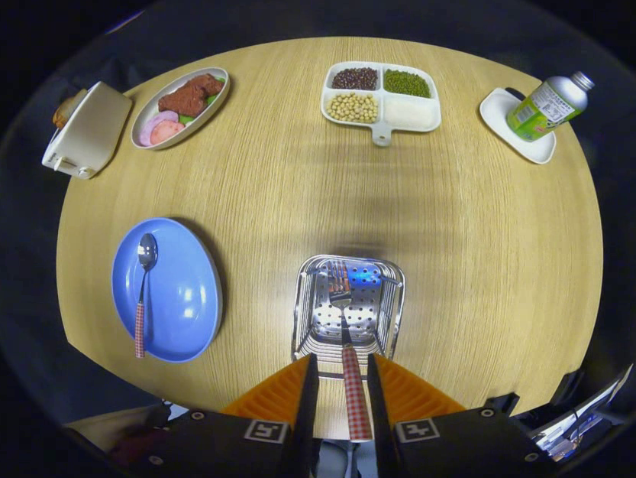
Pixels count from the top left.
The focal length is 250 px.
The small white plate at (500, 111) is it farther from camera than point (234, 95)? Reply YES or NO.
NO
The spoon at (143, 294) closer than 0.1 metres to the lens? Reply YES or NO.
NO
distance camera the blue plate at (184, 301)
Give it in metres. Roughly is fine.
0.28
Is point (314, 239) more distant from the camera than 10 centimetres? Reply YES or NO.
YES
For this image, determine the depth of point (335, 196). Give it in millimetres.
276
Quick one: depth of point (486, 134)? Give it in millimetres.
259
